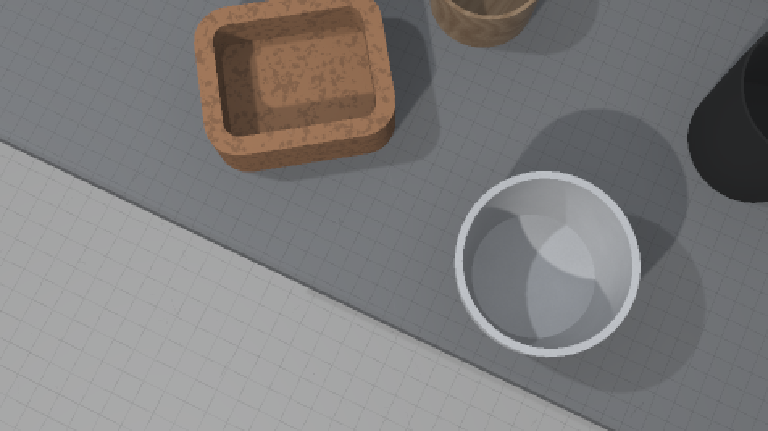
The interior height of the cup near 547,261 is 50 mm.
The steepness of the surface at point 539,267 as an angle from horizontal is 0°.
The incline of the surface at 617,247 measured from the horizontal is 84°.
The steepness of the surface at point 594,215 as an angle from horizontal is 83°.
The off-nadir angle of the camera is 9°.
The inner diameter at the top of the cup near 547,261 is 71 mm.
